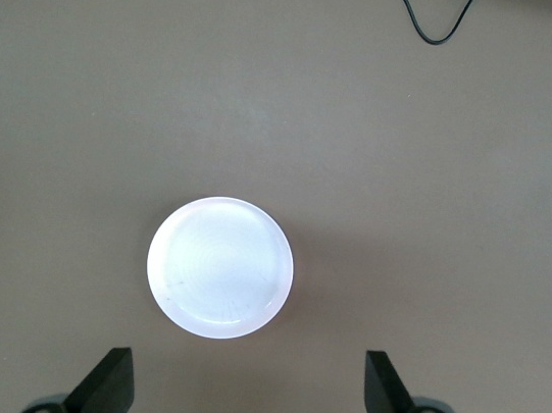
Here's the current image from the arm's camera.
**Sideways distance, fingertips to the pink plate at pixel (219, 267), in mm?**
63 mm left.

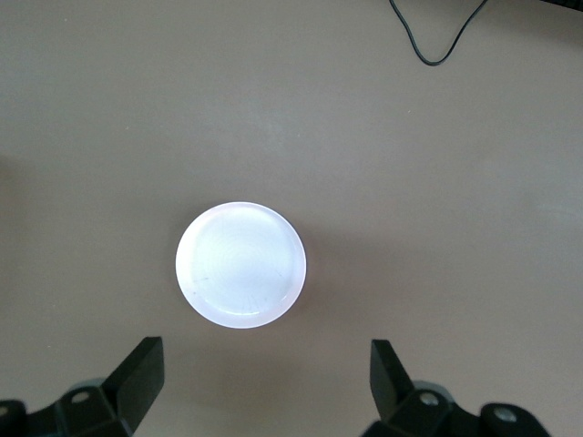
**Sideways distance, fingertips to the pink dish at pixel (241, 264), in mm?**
61 mm left.

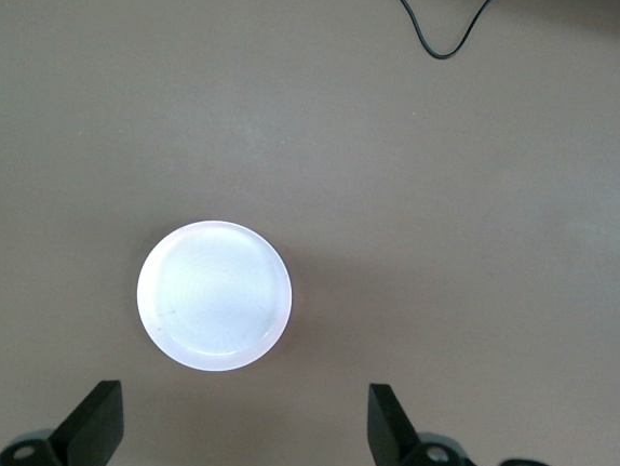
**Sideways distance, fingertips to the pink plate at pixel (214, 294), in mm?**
63 mm left.

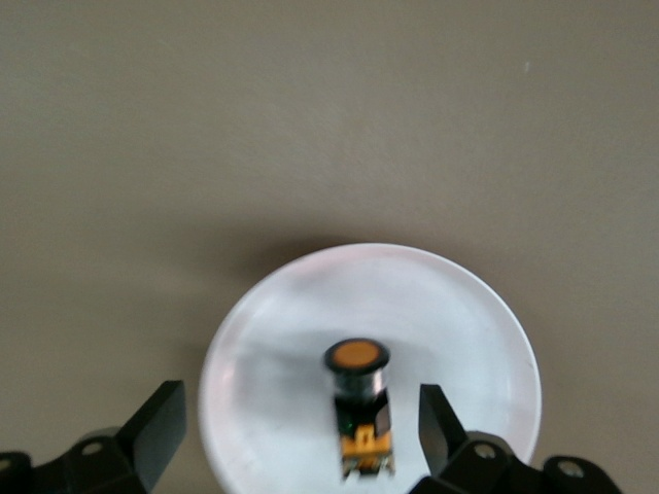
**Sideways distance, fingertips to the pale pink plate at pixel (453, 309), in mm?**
79 mm right.

